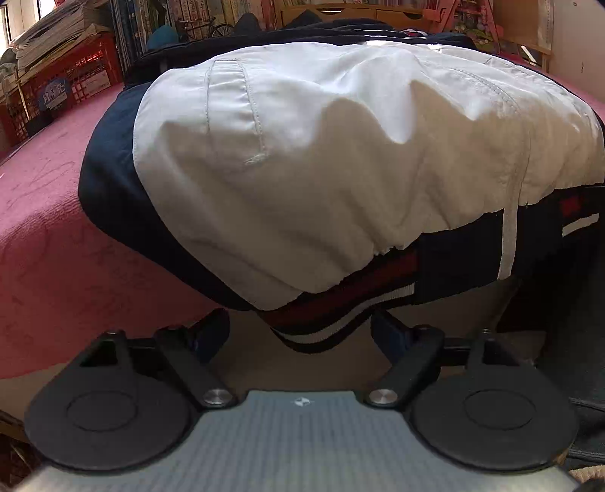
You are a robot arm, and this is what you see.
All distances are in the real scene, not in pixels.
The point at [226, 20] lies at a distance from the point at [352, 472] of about 731 mm.
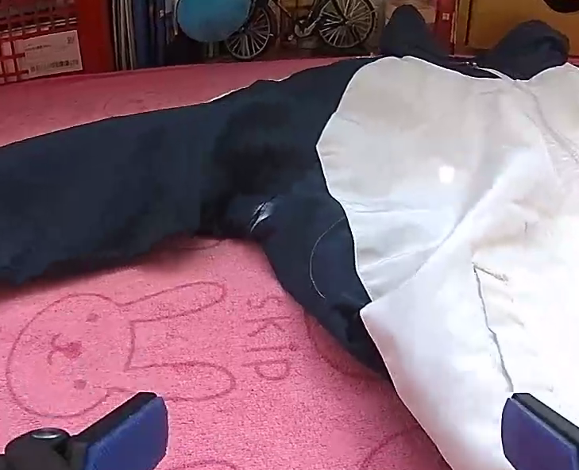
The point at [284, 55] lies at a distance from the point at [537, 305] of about 444 mm.
